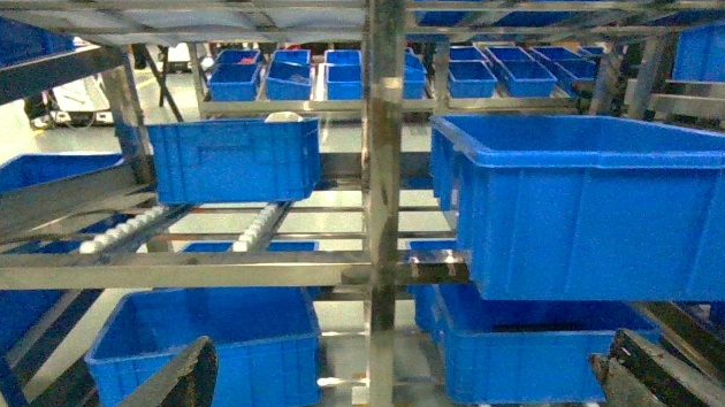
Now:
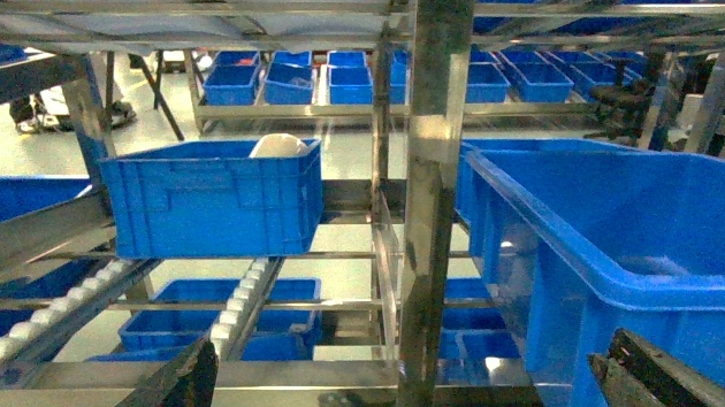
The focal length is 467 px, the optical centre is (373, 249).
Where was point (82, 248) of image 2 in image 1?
[122, 205]
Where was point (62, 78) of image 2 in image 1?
[106, 66]
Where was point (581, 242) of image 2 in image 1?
[477, 143]
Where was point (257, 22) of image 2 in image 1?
[269, 17]
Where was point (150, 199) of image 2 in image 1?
[185, 155]
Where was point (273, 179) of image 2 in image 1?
[281, 140]
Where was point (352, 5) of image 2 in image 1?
[340, 2]
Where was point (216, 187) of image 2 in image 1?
[237, 145]
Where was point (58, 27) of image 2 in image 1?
[119, 21]
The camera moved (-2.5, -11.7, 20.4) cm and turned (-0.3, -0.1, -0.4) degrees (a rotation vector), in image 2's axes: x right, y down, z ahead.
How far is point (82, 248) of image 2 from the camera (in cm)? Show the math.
In image 1: (122, 205)
Lens distortion: small
Corrected for the turn = (122, 205) rotated by (0.3, 0.1, 0.4) degrees = (123, 201)
Disparity in y = 201 - 248 = -47 px
Pixels from centre = 201 - 249 = -48 px
Depth = (focal length * move down - pixels from centre * move ahead) / disparity = (467 * (-11.7) - (-48) * 20.4) / (-47) = (-5463.9 - (-979.2)) / (-47) = -4484.7 / (-47) = 95.4 cm
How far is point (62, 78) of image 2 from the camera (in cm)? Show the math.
In image 1: (106, 66)
Lens distortion: small
Corrected for the turn = (106, 66) rotated by (0.3, 0.1, 0.4) degrees = (108, 61)
Disparity in x = 108 - 62 = 46 px
Pixels from centre = 108 - 373 = -265 px
Depth = (focal length * move right - pixels from centre * move ahead) / disparity = (467 * (-2.5) - (-265) * 20.4) / 46 = (-1167.5 - (-5406)) / 46 = 4238.5 / 46 = 92.1 cm
